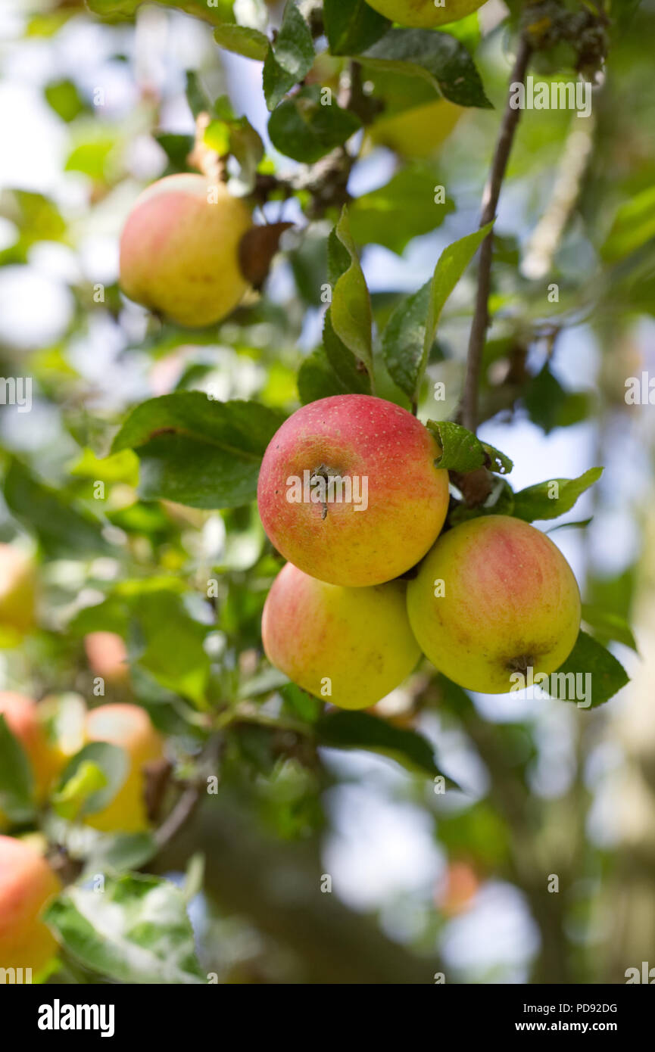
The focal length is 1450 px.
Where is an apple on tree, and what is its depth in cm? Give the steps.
Pixel: (372, 485)
Endpoints: (326, 399), (379, 582)
Size in pixels = √((379 - 326)² + (582 - 399)²) = 191 px
Actual size ≈ 6.6 cm
Distance = focal length · actual size / size in pixels = 1450 · 6.6 / 191 = 50.1 cm
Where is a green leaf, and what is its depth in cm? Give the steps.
Pixel: (435, 307)
Endpoints: (403, 389), (490, 223)
Size in pixels = √((490 - 403)² + (389 - 223)²) = 187 px
Actual size ≈ 7.0 cm
Distance = focal length · actual size / size in pixels = 1450 · 7.0 / 187 = 54.3 cm
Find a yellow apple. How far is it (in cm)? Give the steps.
Pixel: (494, 604)
Endpoints: (484, 692), (506, 515)
Size in pixels = √((506 - 484)² + (692 - 515)²) = 178 px
Actual size ≈ 6.4 cm
Distance = focal length · actual size / size in pixels = 1450 · 6.4 / 178 = 52.1 cm
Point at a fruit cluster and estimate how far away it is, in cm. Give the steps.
Pixel: (399, 565)
Endpoints: (263, 458), (547, 672)
Size in pixels = √((547 - 263)² + (672 - 458)²) = 356 px
Actual size ≈ 12.7 cm
Distance = focal length · actual size / size in pixels = 1450 · 12.7 / 356 = 51.7 cm
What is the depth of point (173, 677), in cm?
75.5
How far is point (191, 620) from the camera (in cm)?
74.4
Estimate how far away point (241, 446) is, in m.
0.593
